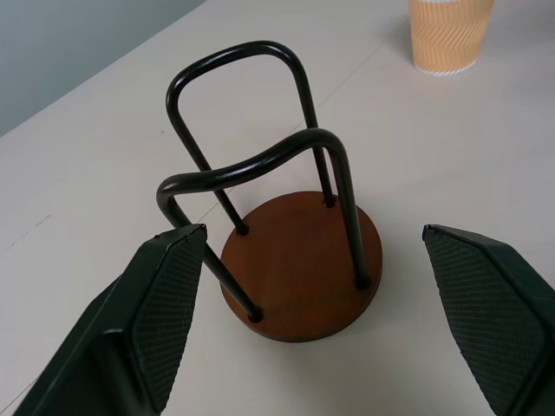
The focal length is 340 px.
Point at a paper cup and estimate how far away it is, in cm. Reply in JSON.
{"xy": [447, 29], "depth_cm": 26.9}
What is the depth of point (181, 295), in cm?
8.2
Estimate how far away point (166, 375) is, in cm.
7.3
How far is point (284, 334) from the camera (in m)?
0.191
